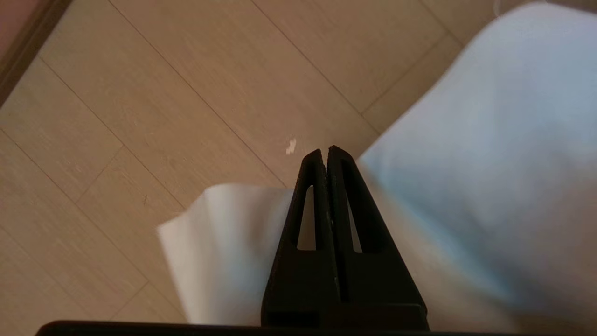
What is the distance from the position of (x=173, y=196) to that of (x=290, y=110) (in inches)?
12.62

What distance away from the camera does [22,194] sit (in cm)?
74.3

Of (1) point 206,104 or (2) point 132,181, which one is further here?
(2) point 132,181

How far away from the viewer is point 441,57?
484 mm

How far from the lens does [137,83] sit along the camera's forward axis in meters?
0.61

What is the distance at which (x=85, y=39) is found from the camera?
608 mm

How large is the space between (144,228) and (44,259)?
328 millimetres

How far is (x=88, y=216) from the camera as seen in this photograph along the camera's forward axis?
711 mm

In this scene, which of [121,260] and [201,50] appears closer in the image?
[201,50]

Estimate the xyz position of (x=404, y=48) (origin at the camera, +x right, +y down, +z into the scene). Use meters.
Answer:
(0.167, -0.198, 0.494)

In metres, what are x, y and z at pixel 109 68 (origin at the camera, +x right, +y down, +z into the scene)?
(-0.388, -0.206, 0.612)

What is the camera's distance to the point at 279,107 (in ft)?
1.82

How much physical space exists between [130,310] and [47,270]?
0.809ft

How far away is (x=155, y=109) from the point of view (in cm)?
61.1

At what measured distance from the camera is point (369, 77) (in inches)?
20.31

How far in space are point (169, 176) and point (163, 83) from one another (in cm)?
19.0

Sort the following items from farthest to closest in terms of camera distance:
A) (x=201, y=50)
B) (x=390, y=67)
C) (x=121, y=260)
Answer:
(x=121, y=260)
(x=201, y=50)
(x=390, y=67)
